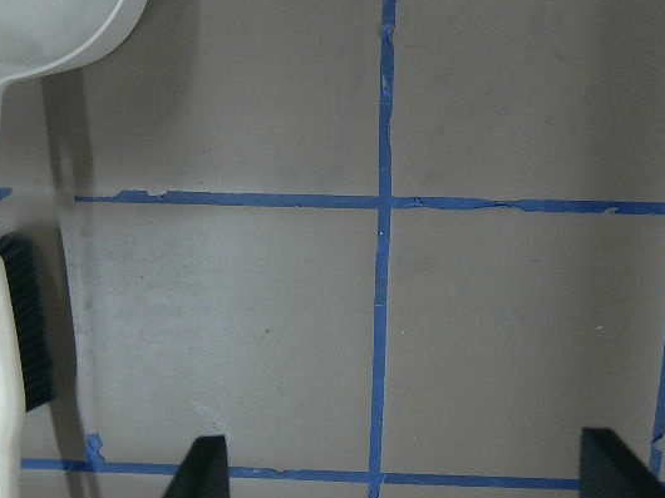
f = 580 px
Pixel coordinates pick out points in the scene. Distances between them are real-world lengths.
distance from the point at (487, 294) to the point at (594, 236) is roughly 0.095 metres
The camera depth at the point at (594, 236) is 0.452 metres.
The point at (206, 13) lies at roughly 0.442 metres from the camera.
The distance separating the point at (306, 167) and the point at (206, 13) is roughly 0.138 metres.
The point at (21, 252) and the point at (286, 324) are 0.222 metres apart.
By my estimate, the point at (306, 167) is 0.458 metres from the camera.
The camera sees the point at (286, 324) at a depth of 0.485 metres.
